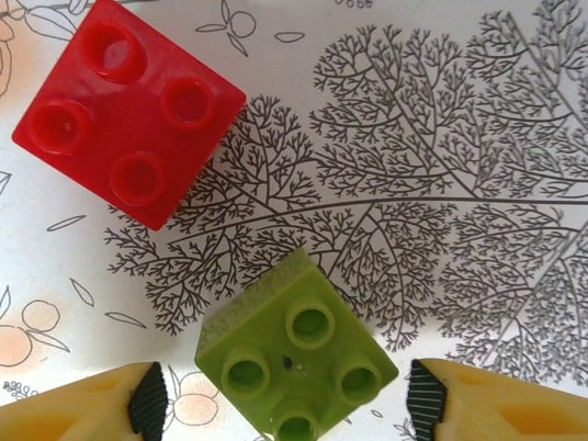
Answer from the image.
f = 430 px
### The point at (x=315, y=145) and the red square brick at (x=128, y=121): which one is nearer to the camera?
(A) the red square brick at (x=128, y=121) (B) the point at (x=315, y=145)
(A) the red square brick at (x=128, y=121)

### How far is it from the point at (x=331, y=328) over to the point at (x=417, y=142)?
(A) 2.7 cm (B) 5.0 cm
(B) 5.0 cm

### Tell me the distance from the camera to the green square brick at (x=297, y=355).
(A) 16.1 cm (B) 9.0 cm
(B) 9.0 cm

### Taking 23 cm as the threshold, is the point at (x=289, y=70) beyond it from the camera?
(A) Yes (B) No
(B) No

### Who's farther from the camera here, the point at (x=563, y=128) or the point at (x=331, y=328)?
(A) the point at (x=331, y=328) (B) the point at (x=563, y=128)
(B) the point at (x=563, y=128)

### The point at (x=49, y=357) is how far from the camera?
(A) 20.9 cm (B) 10.1 cm
(B) 10.1 cm

